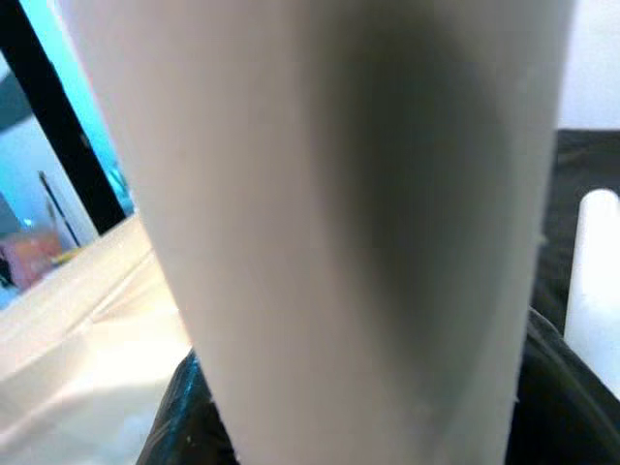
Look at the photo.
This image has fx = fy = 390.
Tell me how far into the scene pixel [296, 77] sits, measured from the camera.

Pixel [296, 77] sits about 0.039 meters away.

Distance between pixel [356, 87] and pixel [418, 350] please

Roughly 0.034 meters in a straight line.

Estimate the camera's range to pixel [367, 234].

0.045 meters or so.

Give me the range from the camera to pixel [276, 215].

Around 0.044 meters.

Distance from camera to pixel [411, 358]: does it exceed 0.03 meters? True or false?

true

How far back from the lens is pixel [280, 174]?

Its depth is about 0.042 meters.

